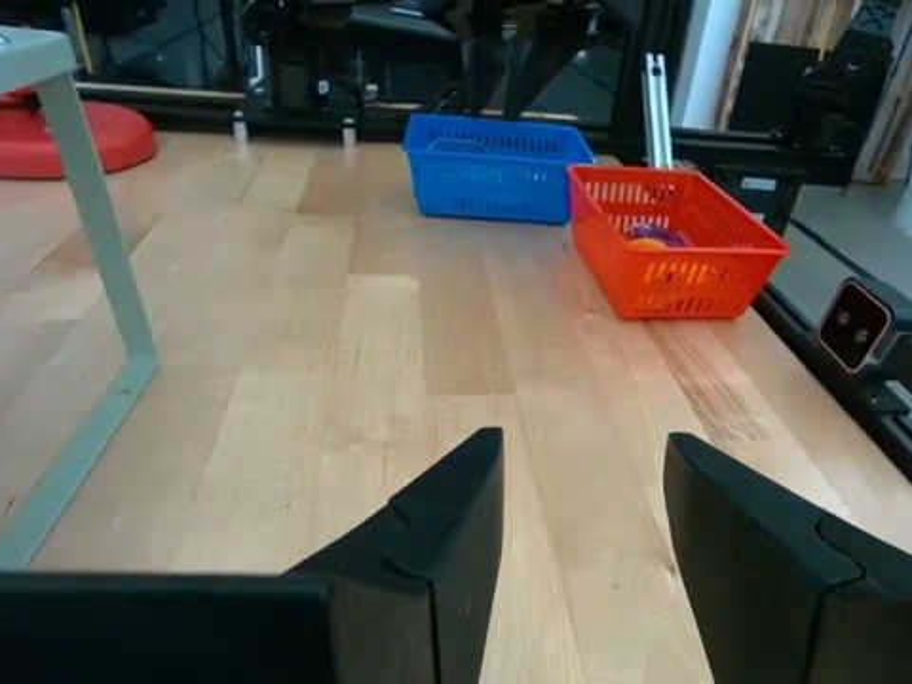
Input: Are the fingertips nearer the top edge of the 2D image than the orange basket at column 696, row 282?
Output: No.
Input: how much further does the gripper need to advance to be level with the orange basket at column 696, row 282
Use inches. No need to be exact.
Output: I'd say 11 inches.
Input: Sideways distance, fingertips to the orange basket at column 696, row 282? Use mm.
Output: Roughly 97 millimeters to the right.
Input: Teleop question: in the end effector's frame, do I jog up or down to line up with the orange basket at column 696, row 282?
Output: Move down.
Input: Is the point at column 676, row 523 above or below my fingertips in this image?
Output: In the image, the point at column 676, row 523 is below the fingertips.
